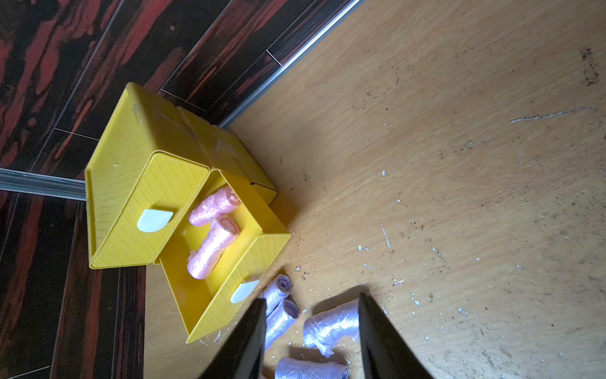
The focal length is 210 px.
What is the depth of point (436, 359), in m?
0.25
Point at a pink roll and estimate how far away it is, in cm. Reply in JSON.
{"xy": [224, 232], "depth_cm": 32.4}
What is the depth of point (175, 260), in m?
0.37
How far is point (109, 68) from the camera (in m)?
0.41
